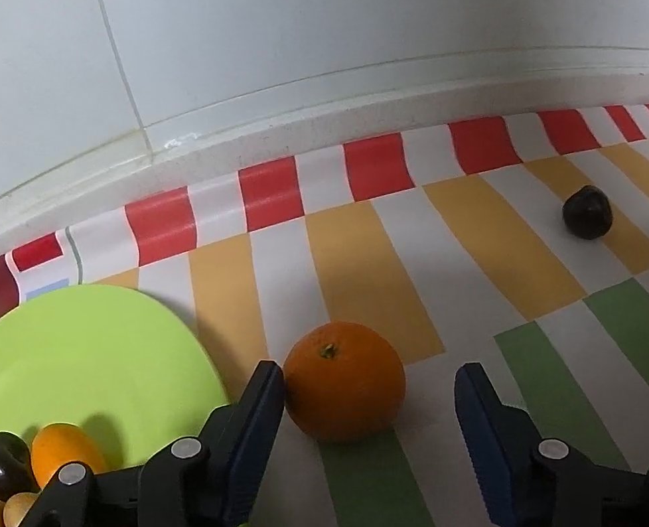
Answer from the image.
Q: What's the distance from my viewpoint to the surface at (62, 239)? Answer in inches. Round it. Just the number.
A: 9
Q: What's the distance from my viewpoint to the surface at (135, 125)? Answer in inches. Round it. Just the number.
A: 9
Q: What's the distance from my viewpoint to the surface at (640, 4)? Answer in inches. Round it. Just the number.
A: 8
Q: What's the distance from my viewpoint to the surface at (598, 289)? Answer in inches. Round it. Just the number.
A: 6
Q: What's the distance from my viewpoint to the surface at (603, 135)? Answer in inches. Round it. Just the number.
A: 10
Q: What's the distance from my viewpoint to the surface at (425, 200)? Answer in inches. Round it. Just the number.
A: 9
